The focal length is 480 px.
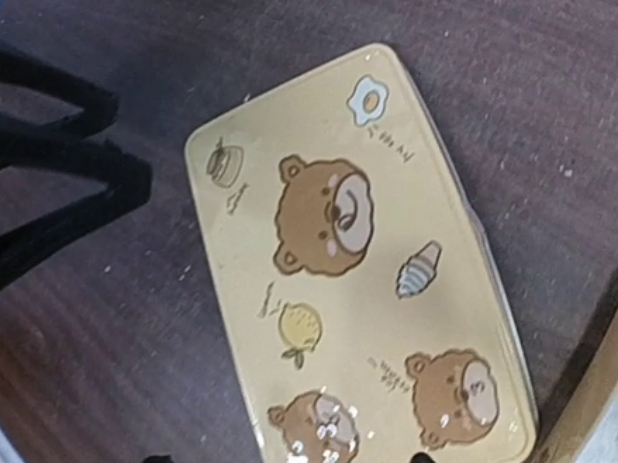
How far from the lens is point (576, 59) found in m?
0.183

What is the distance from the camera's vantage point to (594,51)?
7.07 inches

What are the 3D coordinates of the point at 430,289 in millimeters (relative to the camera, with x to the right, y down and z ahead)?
(47, 22, 181)

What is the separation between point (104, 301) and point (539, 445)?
23.6 centimetres

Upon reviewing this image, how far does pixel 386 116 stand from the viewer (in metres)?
0.200

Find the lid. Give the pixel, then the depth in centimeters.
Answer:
(363,283), 19.3 centimeters

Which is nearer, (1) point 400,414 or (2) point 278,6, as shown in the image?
(1) point 400,414

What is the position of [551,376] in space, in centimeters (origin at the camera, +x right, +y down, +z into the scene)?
(9.8, 5.8, 16.9)

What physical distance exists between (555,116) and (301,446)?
0.178 metres

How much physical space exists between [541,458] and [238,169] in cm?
18.1

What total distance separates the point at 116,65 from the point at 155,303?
0.533 ft

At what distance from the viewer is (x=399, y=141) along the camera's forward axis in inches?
7.70

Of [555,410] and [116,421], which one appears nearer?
[555,410]

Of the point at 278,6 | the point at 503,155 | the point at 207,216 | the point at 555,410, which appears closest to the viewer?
the point at 555,410

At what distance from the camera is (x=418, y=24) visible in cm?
21.3

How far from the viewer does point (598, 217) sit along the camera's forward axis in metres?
0.172

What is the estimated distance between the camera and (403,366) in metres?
0.181

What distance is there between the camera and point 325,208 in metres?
0.204
